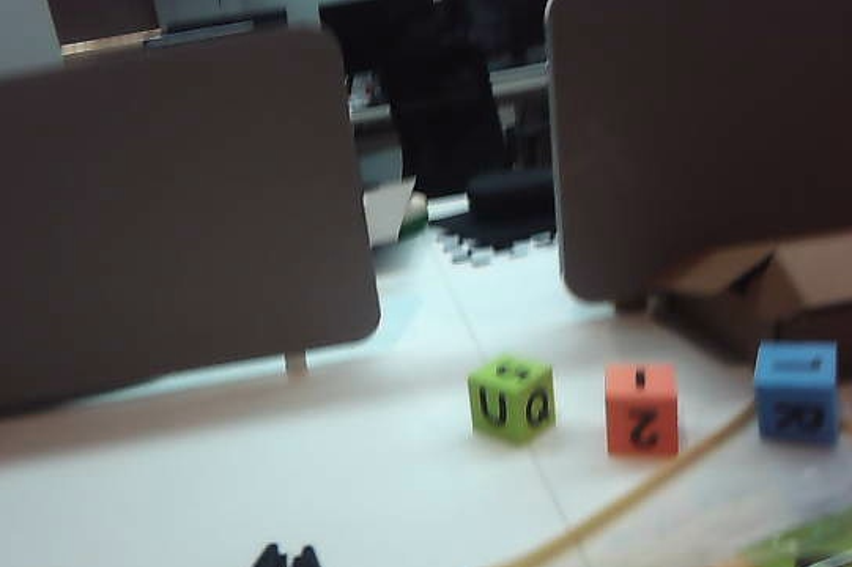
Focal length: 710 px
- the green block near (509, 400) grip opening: 7.0 centimeters
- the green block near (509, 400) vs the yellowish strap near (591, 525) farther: The green block
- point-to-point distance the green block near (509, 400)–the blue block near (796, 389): 20.2 centimeters
